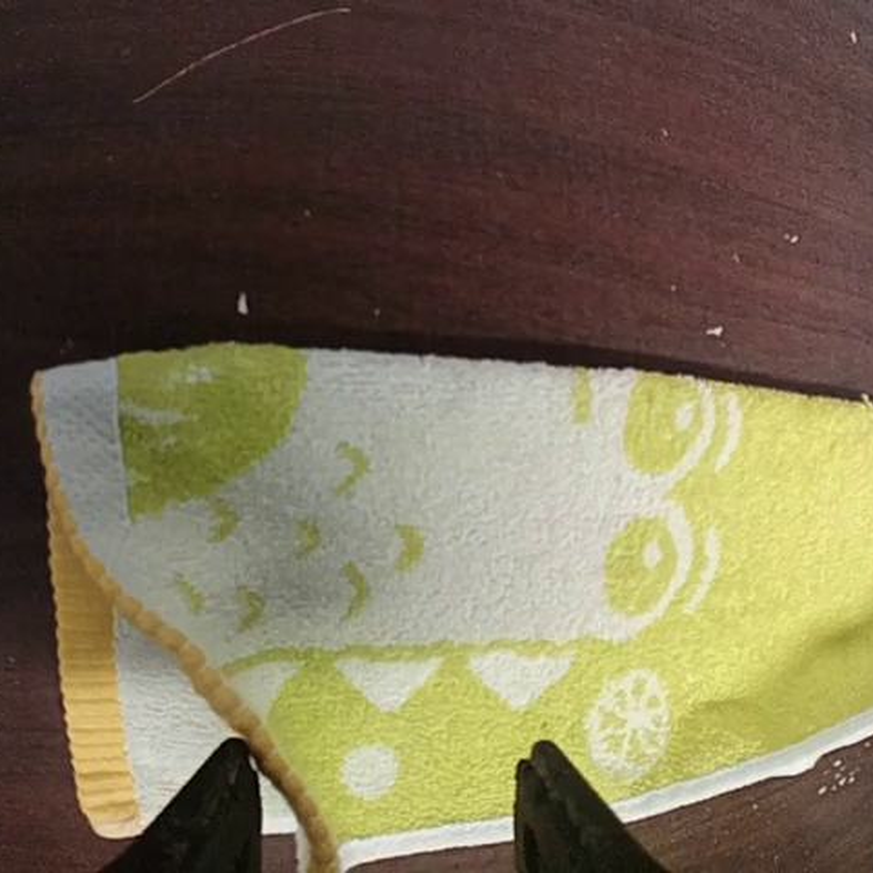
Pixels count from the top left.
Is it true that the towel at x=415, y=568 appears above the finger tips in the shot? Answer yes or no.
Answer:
Yes.
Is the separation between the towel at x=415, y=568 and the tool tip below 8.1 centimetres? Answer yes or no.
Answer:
Yes.
